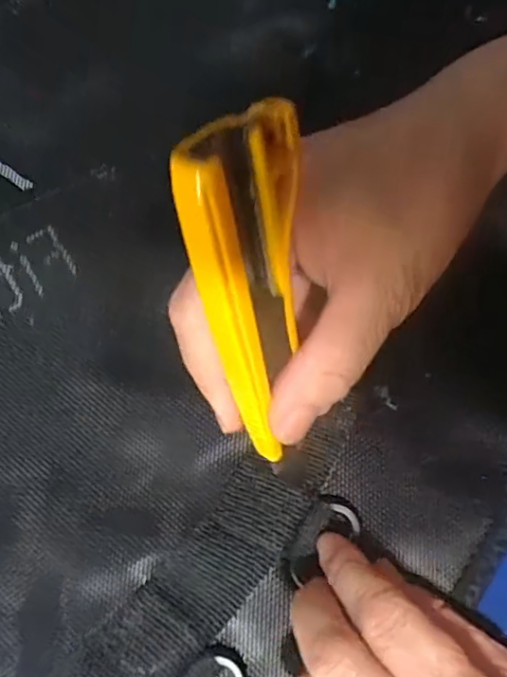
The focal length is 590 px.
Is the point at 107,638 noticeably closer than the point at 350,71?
Yes

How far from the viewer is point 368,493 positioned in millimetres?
280

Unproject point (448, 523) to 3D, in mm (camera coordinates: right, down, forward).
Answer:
(90, 85, 272)

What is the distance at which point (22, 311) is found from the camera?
29.1 cm

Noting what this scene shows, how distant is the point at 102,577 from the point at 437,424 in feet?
0.558

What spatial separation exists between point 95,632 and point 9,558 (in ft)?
0.161

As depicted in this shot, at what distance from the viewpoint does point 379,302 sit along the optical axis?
0.196 metres

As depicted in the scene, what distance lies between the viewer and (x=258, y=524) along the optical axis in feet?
0.876

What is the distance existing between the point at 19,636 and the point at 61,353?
124 mm

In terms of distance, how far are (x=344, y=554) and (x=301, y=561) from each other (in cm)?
2.8

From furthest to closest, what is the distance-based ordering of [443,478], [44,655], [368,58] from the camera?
1. [368,58]
2. [443,478]
3. [44,655]

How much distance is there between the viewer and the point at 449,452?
28.2cm

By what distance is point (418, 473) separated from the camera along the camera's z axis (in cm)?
28.2

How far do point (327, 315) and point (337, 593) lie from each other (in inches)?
4.34

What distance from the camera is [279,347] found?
202 millimetres

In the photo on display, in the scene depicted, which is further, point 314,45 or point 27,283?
point 314,45

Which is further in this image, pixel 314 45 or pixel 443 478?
pixel 314 45

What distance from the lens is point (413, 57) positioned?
33.1 cm

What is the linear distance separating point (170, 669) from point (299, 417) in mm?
130

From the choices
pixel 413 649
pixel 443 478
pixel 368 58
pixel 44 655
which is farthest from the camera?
pixel 368 58

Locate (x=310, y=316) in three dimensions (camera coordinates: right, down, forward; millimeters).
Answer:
(20, -8, 210)

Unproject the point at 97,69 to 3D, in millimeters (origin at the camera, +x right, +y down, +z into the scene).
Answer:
(-99, -171, 375)

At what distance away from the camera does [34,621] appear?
252 millimetres
